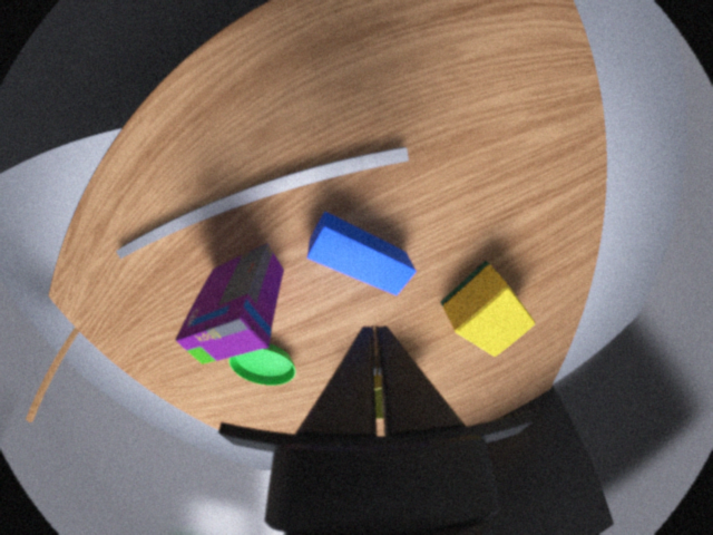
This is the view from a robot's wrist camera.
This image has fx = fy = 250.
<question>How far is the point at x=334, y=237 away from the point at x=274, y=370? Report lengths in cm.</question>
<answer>19 cm</answer>
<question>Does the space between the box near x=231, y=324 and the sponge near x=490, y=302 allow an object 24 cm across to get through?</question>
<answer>no</answer>
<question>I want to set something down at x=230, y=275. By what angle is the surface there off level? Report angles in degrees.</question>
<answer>90 degrees</answer>
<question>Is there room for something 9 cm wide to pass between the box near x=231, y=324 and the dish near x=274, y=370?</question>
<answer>no</answer>
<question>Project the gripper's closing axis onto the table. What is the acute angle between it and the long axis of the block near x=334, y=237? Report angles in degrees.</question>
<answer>32 degrees</answer>
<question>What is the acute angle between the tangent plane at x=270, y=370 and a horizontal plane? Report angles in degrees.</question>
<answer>1 degree</answer>
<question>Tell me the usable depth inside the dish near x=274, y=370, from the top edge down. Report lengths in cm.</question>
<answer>1 cm</answer>
